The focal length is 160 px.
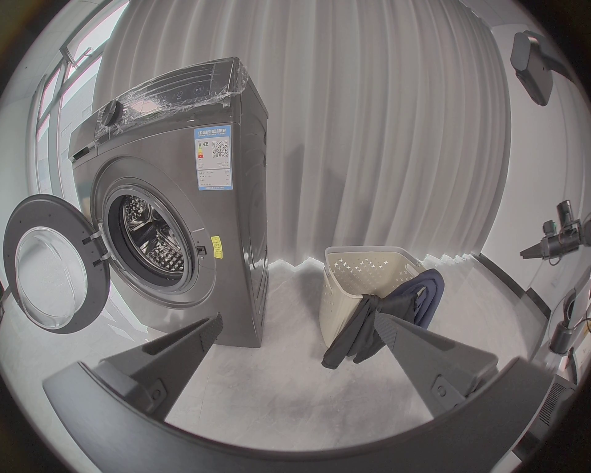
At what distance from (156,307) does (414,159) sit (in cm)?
139.2

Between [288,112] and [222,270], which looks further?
[288,112]

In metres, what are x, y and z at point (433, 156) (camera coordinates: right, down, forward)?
(0.830, -0.478, 0.706)

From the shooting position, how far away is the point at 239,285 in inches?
14.65

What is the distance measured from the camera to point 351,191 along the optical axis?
811 mm

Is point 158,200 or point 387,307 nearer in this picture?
point 158,200

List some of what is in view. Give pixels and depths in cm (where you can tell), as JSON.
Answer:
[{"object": "drum", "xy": [150, 241]}, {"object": "washing machine", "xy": [203, 184], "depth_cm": 25.9}, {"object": "navy garment", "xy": [430, 292], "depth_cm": 38.4}, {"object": "laundry basket", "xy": [363, 271], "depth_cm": 66.4}, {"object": "black garment", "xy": [357, 326], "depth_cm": 38.8}]

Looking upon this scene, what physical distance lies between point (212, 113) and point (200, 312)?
51.9 cm

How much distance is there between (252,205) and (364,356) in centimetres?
60.4

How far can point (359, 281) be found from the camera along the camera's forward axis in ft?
2.267

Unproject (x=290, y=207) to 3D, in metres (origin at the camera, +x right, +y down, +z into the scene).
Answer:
(-0.024, -0.157, 0.872)

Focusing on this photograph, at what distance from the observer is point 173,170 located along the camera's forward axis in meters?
0.242

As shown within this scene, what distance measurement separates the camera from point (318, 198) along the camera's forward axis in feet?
2.980

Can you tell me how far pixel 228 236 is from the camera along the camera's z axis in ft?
1.011

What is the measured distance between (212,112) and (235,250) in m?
0.263

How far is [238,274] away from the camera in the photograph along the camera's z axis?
1.166 feet

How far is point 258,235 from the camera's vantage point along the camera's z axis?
19.53 inches

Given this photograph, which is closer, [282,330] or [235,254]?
[235,254]
